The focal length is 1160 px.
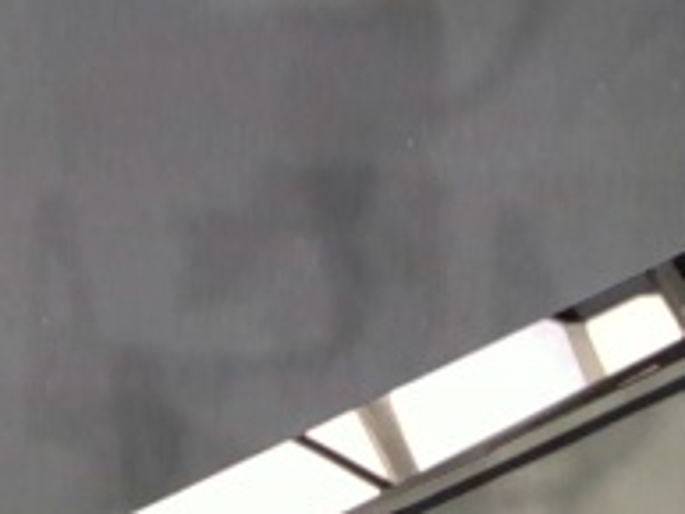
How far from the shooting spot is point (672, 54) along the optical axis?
0.911 feet

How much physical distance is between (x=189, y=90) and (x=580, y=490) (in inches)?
7.71

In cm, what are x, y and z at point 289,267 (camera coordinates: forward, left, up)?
(27.9, 1.4, -0.2)

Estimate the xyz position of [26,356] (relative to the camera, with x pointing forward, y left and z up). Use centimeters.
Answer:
(27.2, 7.6, -2.4)

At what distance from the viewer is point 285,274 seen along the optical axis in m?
0.279

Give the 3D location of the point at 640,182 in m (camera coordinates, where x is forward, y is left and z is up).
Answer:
(0.291, -0.071, 0.018)

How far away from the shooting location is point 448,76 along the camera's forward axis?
0.266 metres

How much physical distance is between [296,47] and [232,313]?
0.222 ft

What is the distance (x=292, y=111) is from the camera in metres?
0.260

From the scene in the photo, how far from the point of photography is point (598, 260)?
0.299 meters

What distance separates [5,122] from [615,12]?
13.9 centimetres

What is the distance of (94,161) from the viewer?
25.4 centimetres

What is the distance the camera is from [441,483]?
0.372 meters

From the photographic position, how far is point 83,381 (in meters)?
0.279

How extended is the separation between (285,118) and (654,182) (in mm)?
94

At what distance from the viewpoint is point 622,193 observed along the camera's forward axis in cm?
29.1
